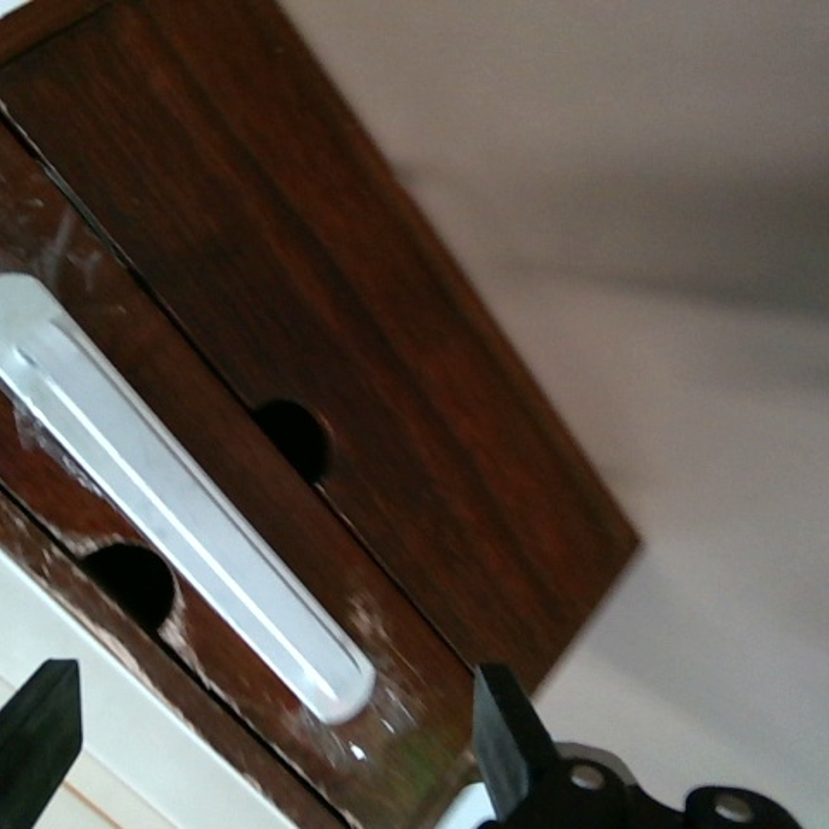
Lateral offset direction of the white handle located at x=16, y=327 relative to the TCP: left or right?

Left.

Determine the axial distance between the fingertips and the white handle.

2.7 inches.

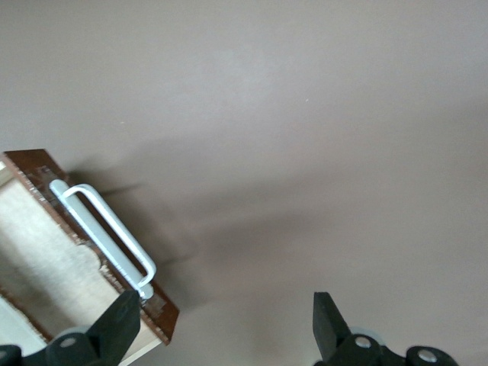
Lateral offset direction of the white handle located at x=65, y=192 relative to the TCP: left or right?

Left.

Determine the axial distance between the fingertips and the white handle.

9.2 inches.

